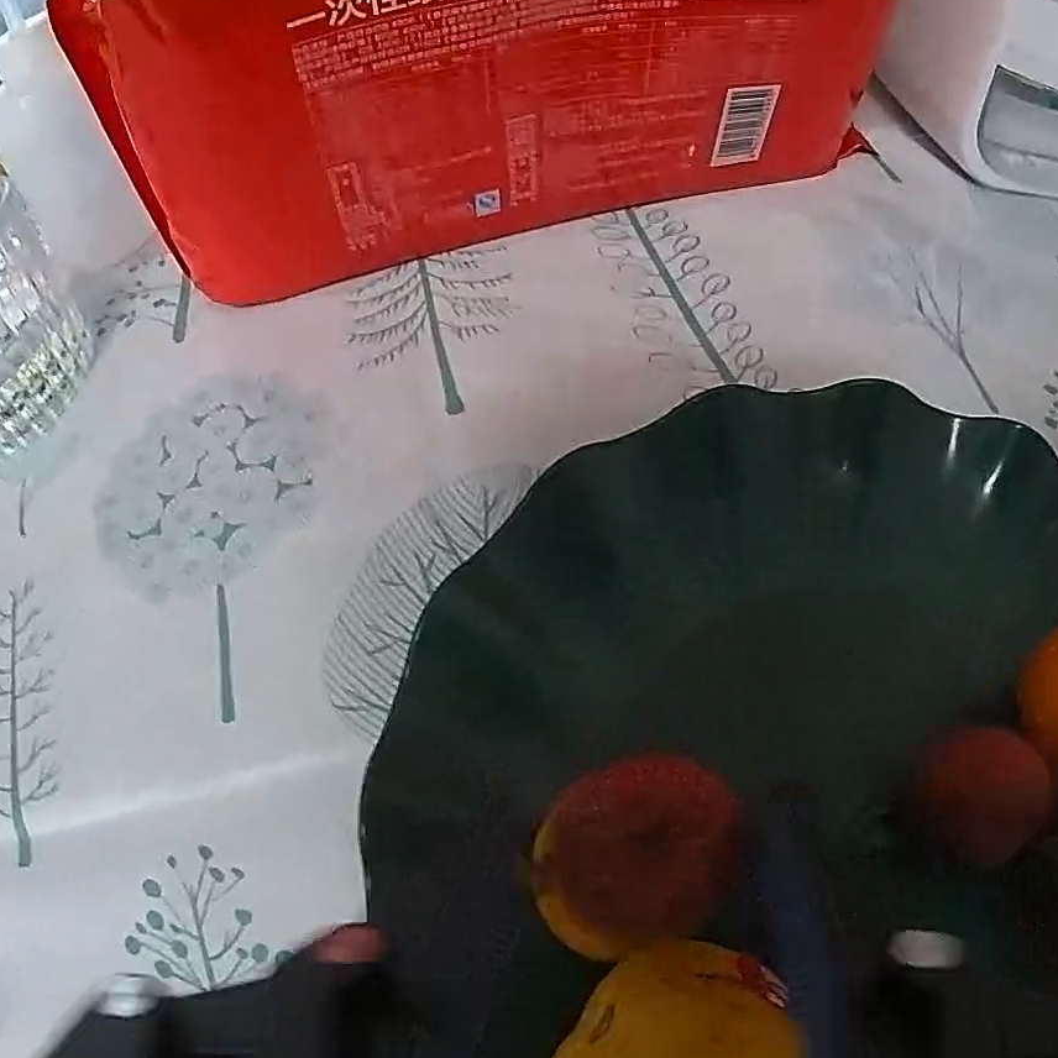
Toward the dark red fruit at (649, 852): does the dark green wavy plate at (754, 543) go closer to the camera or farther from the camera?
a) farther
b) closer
b) closer

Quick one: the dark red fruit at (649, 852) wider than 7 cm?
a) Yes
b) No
b) No

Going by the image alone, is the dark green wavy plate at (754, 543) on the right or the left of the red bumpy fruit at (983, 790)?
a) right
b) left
b) left

